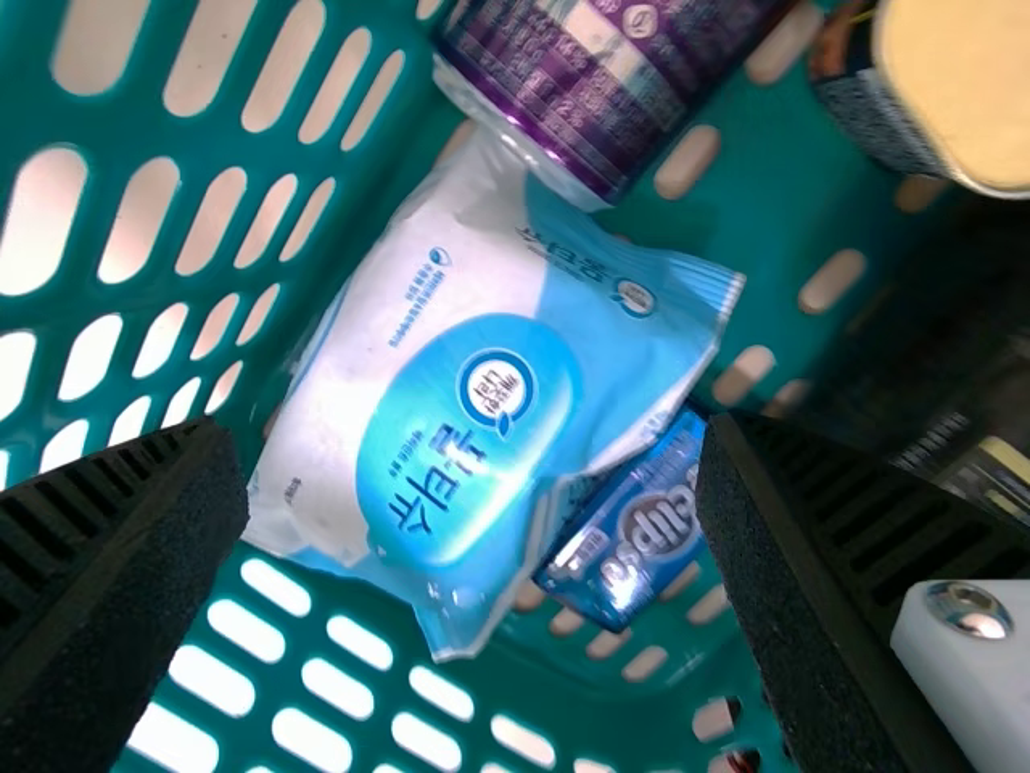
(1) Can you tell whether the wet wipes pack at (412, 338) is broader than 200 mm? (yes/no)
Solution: No.
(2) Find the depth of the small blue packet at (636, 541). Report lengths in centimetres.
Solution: 19.4 cm.
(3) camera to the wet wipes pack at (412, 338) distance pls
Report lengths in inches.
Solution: 6.2 in.
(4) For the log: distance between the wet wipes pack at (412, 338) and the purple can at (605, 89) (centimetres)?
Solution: 7.2 cm.
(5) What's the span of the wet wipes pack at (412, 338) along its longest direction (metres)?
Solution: 0.120 m.
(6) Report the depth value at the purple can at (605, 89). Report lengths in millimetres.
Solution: 124 mm.
